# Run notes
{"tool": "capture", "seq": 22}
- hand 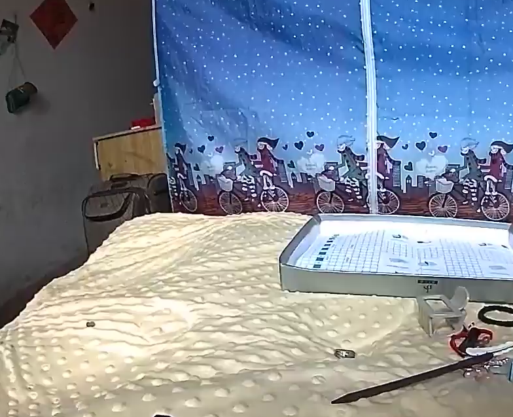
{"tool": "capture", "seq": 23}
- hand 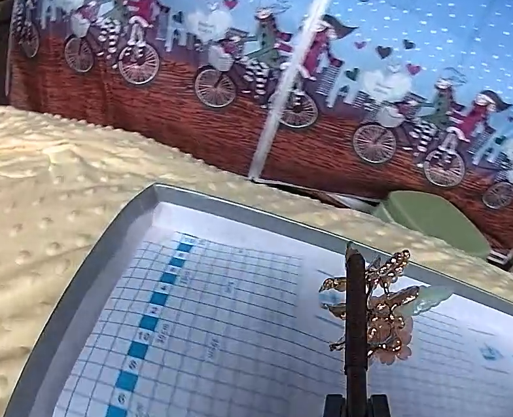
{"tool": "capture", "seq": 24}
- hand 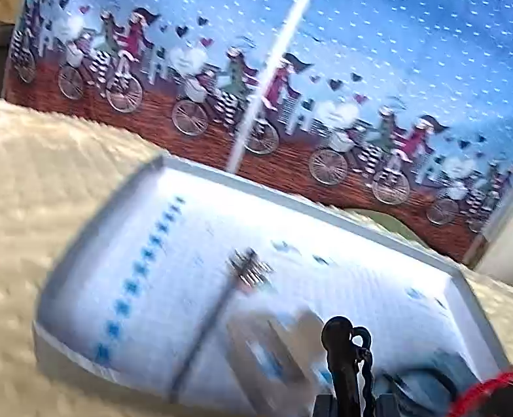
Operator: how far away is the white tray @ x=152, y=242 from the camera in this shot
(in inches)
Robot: 12.4 in
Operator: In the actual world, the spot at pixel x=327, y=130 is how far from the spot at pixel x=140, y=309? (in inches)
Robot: 31.1 in
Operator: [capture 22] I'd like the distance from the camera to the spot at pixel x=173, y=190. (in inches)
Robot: 62.4 in
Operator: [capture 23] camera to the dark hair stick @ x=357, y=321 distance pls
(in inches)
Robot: 5.0 in
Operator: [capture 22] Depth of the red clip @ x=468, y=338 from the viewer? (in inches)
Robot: 13.5 in
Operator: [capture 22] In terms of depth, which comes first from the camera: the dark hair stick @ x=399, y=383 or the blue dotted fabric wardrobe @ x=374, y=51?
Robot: The dark hair stick
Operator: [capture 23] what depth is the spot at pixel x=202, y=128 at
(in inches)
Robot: 36.3 in
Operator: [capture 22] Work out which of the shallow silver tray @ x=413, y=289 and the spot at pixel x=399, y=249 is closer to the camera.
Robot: The shallow silver tray @ x=413, y=289
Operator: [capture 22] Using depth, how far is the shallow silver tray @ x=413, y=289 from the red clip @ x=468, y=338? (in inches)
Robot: 4.2 in
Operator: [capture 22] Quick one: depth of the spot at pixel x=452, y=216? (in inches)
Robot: 47.7 in
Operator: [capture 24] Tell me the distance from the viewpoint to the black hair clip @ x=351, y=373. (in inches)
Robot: 4.3 in
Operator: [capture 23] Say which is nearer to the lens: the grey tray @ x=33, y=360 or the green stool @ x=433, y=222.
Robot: The grey tray
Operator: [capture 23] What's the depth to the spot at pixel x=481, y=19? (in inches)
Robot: 26.4 in
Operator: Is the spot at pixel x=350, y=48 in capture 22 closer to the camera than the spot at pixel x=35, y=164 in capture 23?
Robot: No
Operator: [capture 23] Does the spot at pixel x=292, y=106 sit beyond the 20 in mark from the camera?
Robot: Yes
